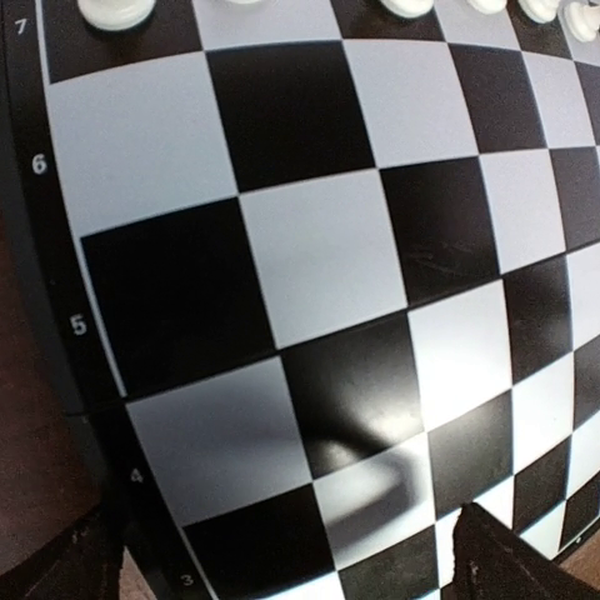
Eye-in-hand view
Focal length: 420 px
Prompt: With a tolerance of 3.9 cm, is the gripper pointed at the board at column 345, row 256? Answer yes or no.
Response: No.

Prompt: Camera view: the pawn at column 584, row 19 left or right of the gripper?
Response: right

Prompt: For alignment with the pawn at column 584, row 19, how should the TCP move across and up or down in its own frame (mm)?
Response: right 106 and up 142

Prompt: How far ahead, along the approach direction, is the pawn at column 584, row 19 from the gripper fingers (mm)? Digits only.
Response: 72

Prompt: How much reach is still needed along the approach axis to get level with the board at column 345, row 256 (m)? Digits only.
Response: 0.022

